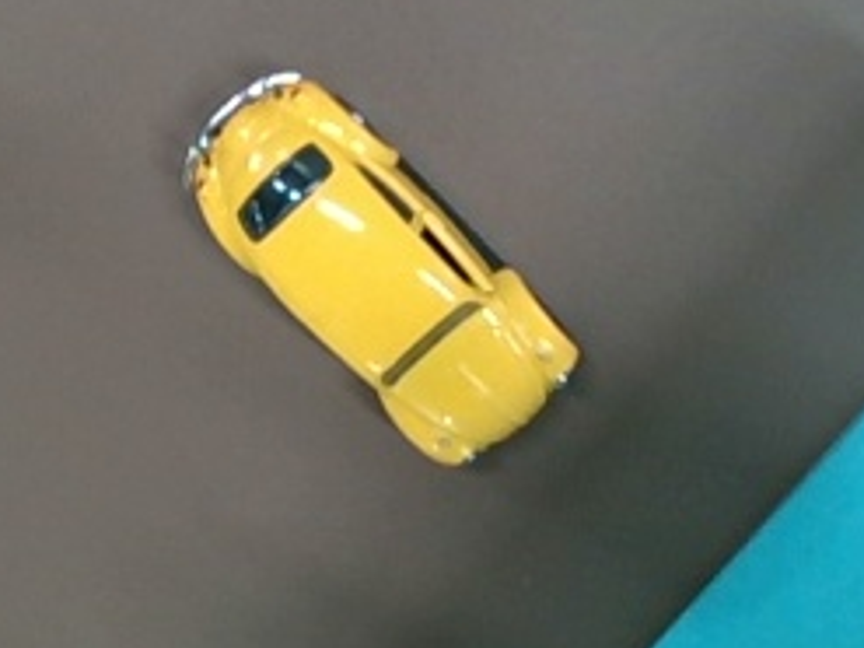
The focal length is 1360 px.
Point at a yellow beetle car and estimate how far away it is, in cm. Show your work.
Position in the image: (306, 194)
Opposite edges: (222, 110), (526, 421)
Apparent size = sqrt((526 - 222)**2 + (421 - 110)**2) = 435 px
Actual size ~ 10.6 cm
Distance = focal length * actual size / apparent size = 1360 * 10.6 / 435 = 33.1 cm
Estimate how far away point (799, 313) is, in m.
0.343
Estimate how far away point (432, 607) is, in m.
0.367
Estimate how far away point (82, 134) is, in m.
0.348
